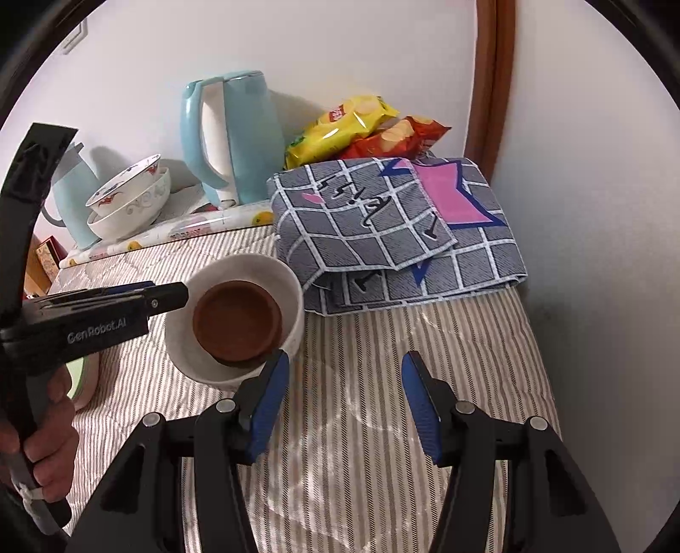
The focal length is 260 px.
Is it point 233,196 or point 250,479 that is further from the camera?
point 233,196

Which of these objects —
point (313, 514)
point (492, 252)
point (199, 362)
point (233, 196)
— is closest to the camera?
point (313, 514)

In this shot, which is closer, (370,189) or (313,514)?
(313,514)

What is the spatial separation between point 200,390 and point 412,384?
0.203 meters

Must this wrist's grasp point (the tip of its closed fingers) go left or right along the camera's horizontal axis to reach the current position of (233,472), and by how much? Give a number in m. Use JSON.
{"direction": "left", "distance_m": 0.030}

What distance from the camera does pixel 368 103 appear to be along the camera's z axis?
0.313m

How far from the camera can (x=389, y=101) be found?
38.3 cm

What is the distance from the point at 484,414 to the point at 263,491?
0.600 ft

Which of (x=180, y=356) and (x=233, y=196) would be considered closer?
(x=180, y=356)

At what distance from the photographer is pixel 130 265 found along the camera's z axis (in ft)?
1.057

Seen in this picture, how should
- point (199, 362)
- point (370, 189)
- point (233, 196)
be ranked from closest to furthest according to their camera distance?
point (199, 362) → point (370, 189) → point (233, 196)

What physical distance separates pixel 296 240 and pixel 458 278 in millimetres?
166

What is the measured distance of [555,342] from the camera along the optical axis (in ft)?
0.987

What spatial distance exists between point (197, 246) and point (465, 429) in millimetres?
376

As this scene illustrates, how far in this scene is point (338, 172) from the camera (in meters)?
0.280

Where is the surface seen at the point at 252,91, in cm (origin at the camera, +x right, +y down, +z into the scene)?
(-12.4, -26.4, 25.8)

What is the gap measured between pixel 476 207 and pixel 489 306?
114 mm

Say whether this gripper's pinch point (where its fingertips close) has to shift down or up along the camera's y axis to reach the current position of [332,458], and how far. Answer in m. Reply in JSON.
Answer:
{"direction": "down", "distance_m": 0.094}

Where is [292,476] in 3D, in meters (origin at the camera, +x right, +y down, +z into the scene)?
(-0.042, 0.145, 0.164)

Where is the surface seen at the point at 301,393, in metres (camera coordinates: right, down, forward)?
(-0.037, 0.087, 0.207)

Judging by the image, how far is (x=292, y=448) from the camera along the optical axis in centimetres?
17.8

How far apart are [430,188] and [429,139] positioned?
0.103 m

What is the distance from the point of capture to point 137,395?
198 millimetres

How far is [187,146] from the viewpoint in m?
0.229

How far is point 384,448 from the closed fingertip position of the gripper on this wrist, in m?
0.103

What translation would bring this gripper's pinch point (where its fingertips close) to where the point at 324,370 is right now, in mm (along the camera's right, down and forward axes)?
(-20, 33, 90)

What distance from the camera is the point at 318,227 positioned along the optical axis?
0.791 feet
